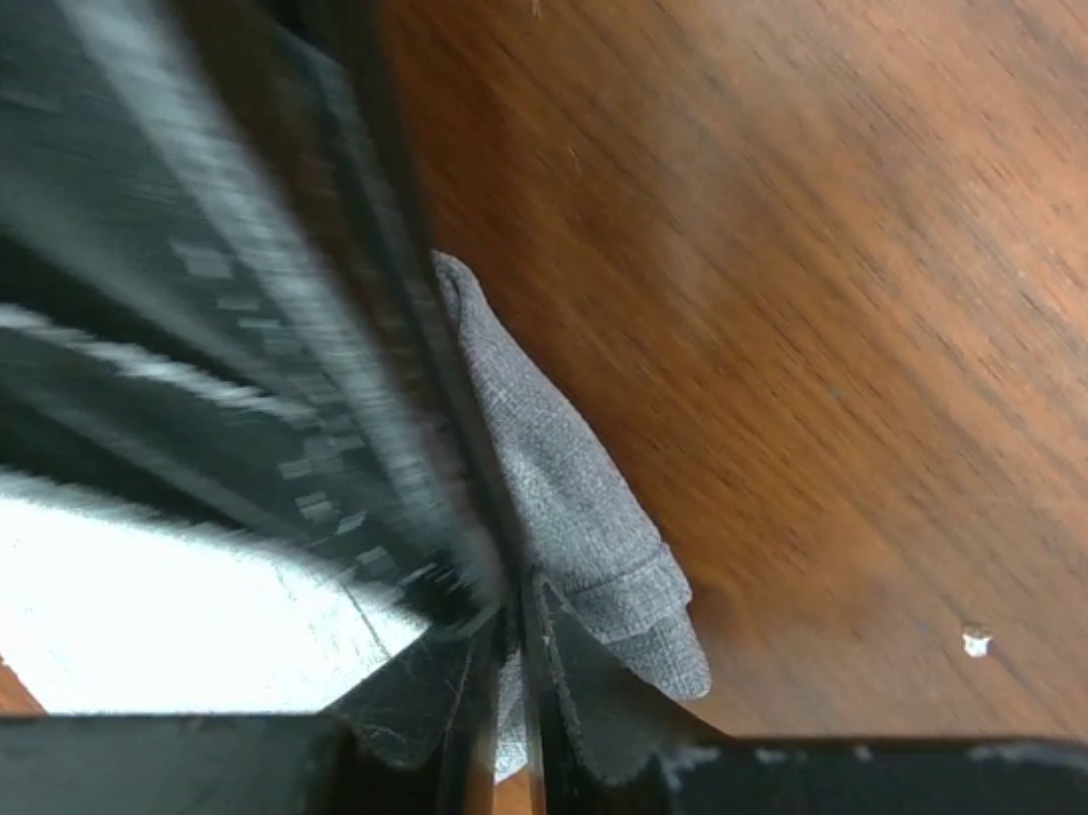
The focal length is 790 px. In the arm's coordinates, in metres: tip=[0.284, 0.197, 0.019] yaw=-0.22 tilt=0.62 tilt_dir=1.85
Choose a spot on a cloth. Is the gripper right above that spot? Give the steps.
Cloth: pixel (119, 609)
Going straight down, the gripper lands at: (526, 562)
Error right in the image: about -0.105 m
Error up in the image: about -0.026 m
Image right, in the arm's axes = (cos(yaw), sin(yaw)) = (cos(-0.22), sin(-0.22)) = (0.976, -0.218)
Image up, in the arm's axes = (-sin(yaw), cos(yaw)) = (0.218, 0.976)
Move = error right * image right + error up * image up = -0.105 * (0.976, -0.218) + (-0.026) * (0.218, 0.976) = (-0.108, -0.002) m
Target = tip + move = (0.284, 0.197) + (-0.108, -0.002) = (0.176, 0.195) m
Distance to move = sqrt((-0.108)^2 + (-0.002)^2) = 0.108 m
Lined up (within 0.02 m)? 0.108 >= 0.02, so no
